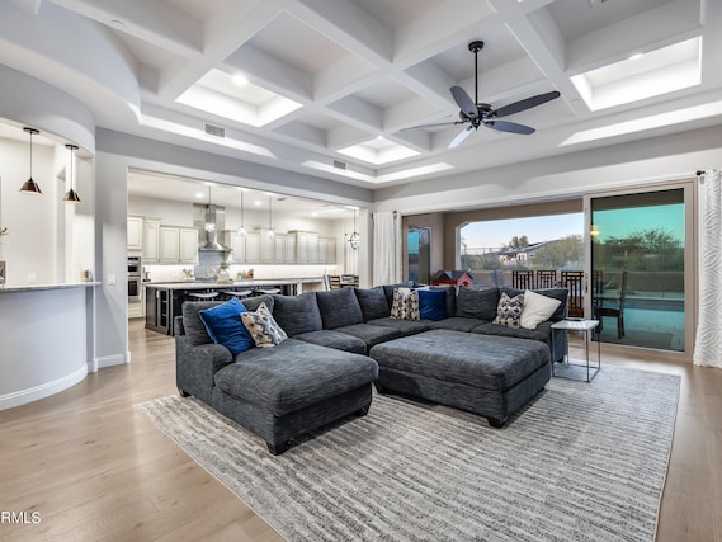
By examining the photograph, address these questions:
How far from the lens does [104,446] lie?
2480 mm

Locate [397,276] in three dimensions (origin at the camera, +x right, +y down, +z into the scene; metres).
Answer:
(0.75, 0.10, 7.71)

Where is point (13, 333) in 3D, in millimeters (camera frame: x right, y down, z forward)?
(-2978, 531, 3153)

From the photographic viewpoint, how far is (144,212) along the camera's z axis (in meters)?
8.58

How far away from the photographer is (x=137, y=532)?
1.67 metres

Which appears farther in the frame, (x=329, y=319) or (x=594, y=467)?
(x=329, y=319)

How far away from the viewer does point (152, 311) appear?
7.03 m

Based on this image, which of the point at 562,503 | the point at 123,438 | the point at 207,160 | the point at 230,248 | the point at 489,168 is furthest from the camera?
the point at 230,248

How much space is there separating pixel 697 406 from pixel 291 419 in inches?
133

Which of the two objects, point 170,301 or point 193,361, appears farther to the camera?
point 170,301

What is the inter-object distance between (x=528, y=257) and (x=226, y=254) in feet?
26.5

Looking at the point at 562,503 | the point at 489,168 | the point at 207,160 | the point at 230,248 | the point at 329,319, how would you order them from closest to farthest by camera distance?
the point at 562,503
the point at 329,319
the point at 207,160
the point at 489,168
the point at 230,248

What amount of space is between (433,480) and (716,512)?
1.34m

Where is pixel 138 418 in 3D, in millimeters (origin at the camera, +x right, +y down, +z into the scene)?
(-1756, 1161, 2919)

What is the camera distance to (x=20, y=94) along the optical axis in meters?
3.14

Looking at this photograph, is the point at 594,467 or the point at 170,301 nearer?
the point at 594,467

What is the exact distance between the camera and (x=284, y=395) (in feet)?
7.43

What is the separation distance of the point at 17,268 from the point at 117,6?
3.73 m

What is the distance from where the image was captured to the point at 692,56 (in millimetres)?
3857

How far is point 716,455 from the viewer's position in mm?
2358

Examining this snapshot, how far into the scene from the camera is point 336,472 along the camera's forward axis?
2.14m

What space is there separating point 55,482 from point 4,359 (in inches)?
67.9

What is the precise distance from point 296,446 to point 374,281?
564 cm
